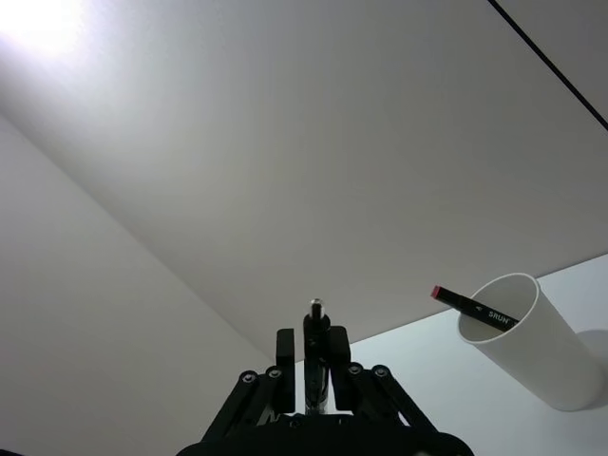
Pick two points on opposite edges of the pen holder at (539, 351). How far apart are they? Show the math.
Actual size ≈ 7.2 cm
Edges: (512, 376), (559, 314)
Size in the image = √((559 - 512)² + (376 - 314)²) = 78 px
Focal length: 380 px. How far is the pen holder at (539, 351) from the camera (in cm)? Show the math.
Depth = focal length · actual size / size in the image = 380 · 7.2 / 78 = 35.1 cm
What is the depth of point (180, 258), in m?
1.005
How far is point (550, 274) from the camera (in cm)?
50.9
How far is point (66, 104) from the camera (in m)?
0.806
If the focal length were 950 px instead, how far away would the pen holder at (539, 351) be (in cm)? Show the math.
Depth = focal length · actual size / size in the image = 950 · 7.2 / 78 = 87.7 cm
